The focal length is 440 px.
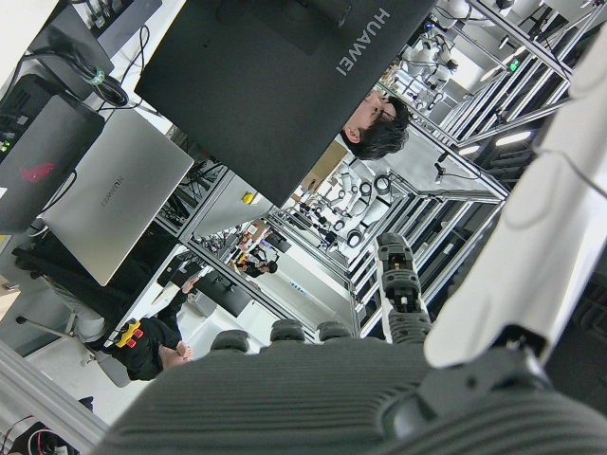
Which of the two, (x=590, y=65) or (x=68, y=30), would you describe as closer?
(x=590, y=65)

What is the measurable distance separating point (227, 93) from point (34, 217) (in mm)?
434

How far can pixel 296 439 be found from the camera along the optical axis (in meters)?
0.076

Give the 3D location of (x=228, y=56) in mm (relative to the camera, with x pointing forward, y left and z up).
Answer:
(667, 116, 265)

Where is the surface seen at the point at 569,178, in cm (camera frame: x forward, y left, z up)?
(7.6, -4.6, 0.9)

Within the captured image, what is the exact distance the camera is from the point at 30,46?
573mm

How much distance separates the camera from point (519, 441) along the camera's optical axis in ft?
0.224

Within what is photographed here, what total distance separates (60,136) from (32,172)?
2.87 inches

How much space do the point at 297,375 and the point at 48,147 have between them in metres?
0.753

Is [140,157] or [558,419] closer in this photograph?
[558,419]

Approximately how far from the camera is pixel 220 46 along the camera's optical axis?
0.669m

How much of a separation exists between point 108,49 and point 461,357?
81.1 centimetres

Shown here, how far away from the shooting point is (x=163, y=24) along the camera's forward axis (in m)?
0.850

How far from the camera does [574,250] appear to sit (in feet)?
0.246

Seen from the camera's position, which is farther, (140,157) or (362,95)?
(140,157)

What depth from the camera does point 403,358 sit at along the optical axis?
0.095m

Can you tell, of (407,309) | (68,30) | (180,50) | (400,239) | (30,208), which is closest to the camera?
(407,309)

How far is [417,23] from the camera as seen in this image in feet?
2.031

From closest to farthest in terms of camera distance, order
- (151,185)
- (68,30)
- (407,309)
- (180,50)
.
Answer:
(407,309) < (68,30) < (180,50) < (151,185)

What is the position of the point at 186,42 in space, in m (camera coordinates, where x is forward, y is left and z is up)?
(0.682, 0.184, 0.293)

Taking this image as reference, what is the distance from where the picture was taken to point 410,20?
0.617 meters

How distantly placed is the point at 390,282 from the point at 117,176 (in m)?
0.810

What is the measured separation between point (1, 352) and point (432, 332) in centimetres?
58.8
